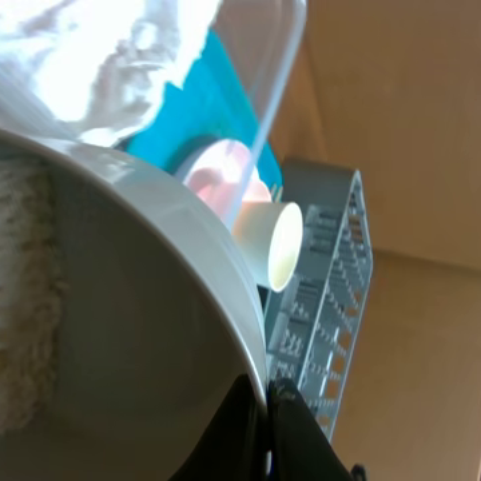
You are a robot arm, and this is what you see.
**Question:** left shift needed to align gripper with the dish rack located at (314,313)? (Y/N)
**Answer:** N

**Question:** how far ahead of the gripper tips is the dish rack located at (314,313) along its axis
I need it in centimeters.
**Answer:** 37.2 cm

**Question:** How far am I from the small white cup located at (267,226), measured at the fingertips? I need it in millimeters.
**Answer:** 254 mm

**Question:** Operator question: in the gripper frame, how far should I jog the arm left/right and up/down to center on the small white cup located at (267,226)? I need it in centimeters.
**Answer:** right 0.3 cm / down 6.9 cm

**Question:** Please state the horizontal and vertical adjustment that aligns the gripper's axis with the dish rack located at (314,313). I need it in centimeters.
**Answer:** right 6.2 cm / down 24.3 cm

